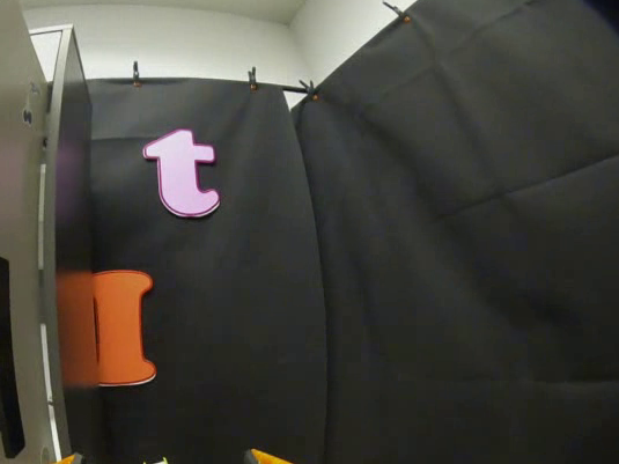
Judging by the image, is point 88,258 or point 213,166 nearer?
point 88,258

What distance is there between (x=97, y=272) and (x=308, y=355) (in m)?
0.589

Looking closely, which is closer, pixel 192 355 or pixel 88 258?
pixel 88 258

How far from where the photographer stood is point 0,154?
0.764ft

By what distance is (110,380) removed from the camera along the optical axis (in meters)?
0.680

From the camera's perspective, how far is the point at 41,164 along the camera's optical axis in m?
0.372

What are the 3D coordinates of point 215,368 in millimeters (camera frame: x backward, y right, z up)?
(-816, -212, -374)

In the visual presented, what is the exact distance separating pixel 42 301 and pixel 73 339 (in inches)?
4.16

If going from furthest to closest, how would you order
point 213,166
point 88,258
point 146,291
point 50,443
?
point 213,166
point 146,291
point 88,258
point 50,443

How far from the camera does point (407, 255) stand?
0.852 metres

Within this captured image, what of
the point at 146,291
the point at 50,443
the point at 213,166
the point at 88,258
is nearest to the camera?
the point at 50,443

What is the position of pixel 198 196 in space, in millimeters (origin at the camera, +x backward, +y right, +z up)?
(-946, -288, 111)

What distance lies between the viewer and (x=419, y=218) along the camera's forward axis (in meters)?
0.832

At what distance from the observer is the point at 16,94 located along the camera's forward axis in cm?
27.3

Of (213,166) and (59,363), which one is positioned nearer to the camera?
(59,363)

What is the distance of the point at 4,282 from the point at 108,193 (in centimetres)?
76.2

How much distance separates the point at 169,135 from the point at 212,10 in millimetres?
1658

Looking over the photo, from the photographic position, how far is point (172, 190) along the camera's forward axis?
0.918 meters

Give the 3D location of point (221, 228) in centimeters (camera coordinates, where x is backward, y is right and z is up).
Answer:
(-94.3, -22.7, 1.1)

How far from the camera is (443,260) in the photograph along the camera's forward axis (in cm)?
76.5

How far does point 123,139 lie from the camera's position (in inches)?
35.60

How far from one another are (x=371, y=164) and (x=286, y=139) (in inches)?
12.02

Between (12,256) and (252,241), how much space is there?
724mm
